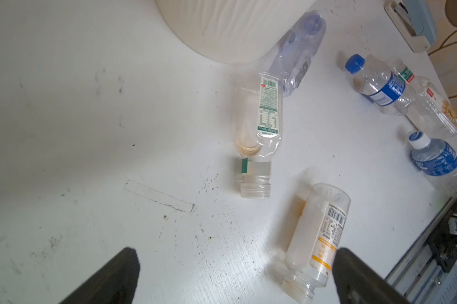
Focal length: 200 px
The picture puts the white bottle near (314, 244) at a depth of twenty-five centimetres.
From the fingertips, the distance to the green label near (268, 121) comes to eighteen centimetres.
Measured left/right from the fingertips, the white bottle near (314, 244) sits ten centimetres right.
